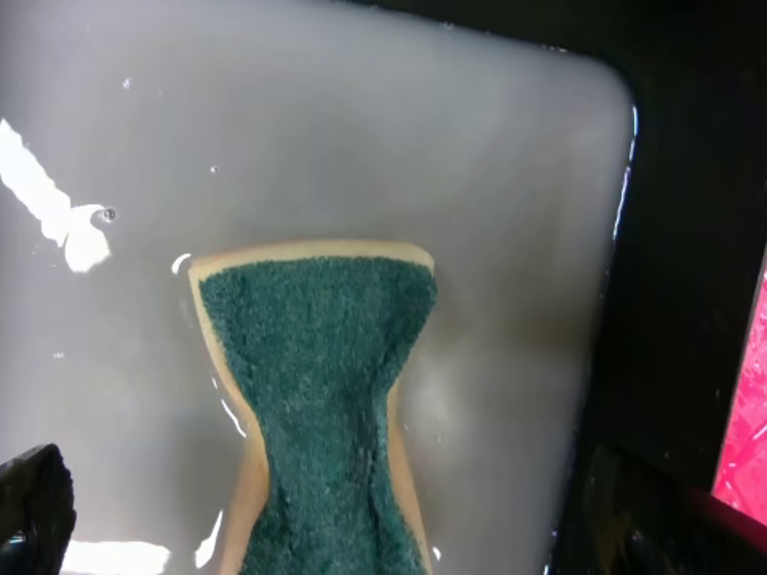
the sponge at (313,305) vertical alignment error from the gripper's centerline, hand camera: 2.2 centimeters up
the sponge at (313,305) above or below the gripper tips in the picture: above
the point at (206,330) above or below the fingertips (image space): above
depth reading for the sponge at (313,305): 10.7 centimeters
